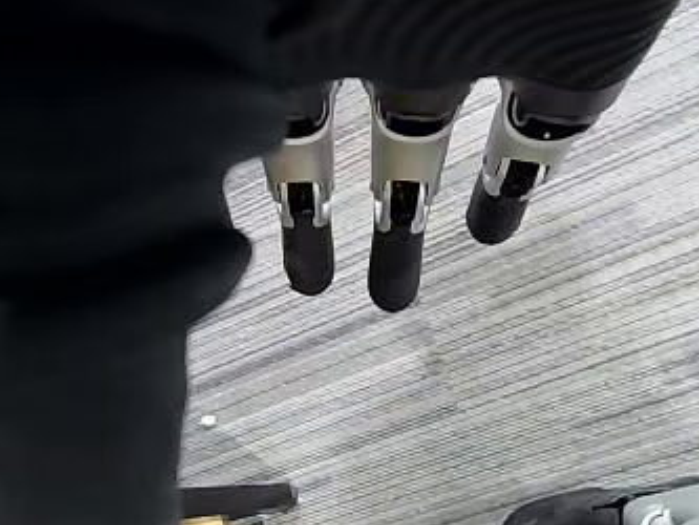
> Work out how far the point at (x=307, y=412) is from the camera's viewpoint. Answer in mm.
607 millimeters
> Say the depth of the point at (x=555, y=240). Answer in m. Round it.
0.57 meters
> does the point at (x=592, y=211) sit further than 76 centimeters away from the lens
no
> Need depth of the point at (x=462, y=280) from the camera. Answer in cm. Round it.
59 centimeters
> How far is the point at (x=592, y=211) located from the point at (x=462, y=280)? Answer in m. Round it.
0.13 meters
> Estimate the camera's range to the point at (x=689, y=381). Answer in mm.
501 millimeters
